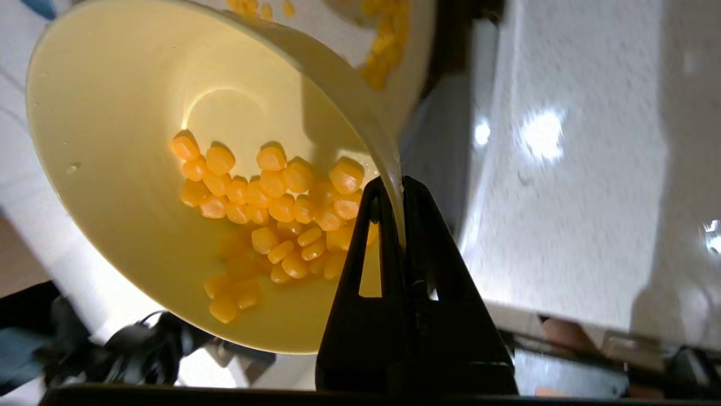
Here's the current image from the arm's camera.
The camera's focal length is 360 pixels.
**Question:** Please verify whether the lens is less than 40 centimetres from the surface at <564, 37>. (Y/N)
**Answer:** Y

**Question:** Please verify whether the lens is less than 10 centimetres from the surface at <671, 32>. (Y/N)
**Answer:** N

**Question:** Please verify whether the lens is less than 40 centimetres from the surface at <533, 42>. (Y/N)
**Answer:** Y

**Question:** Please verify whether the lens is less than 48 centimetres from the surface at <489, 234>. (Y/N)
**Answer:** Y

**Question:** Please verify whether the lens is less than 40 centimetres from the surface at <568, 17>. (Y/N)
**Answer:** Y

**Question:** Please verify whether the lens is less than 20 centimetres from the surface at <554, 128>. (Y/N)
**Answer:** N

